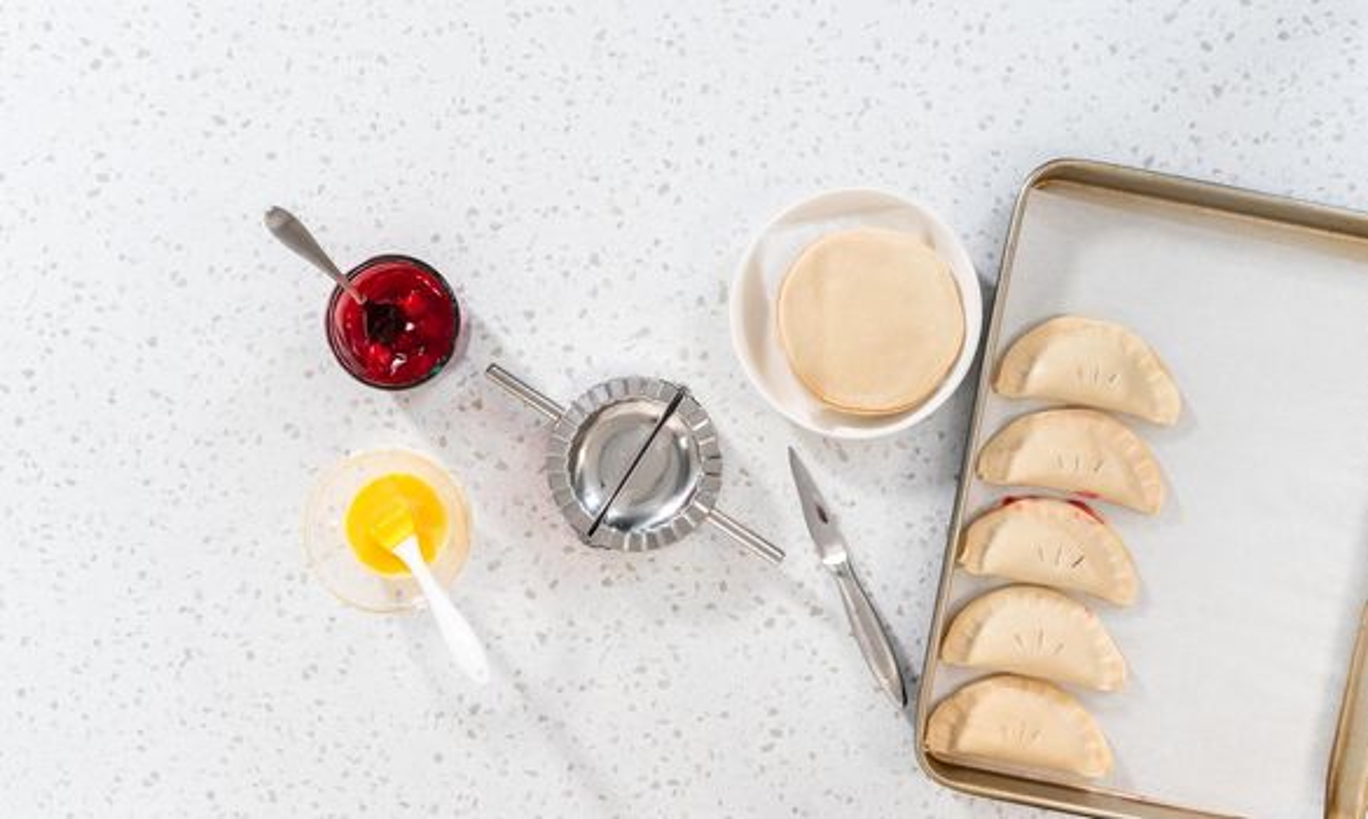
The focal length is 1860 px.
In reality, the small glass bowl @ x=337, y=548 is 102 mm wide.
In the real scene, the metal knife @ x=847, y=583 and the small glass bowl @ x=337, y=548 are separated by 302 mm, point to point.
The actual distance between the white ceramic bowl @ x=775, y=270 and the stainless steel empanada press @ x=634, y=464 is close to 144 mm.
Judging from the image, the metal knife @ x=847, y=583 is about 167 mm long.
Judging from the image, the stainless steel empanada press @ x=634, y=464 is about 208 mm long.
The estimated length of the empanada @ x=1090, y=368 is 102 mm.
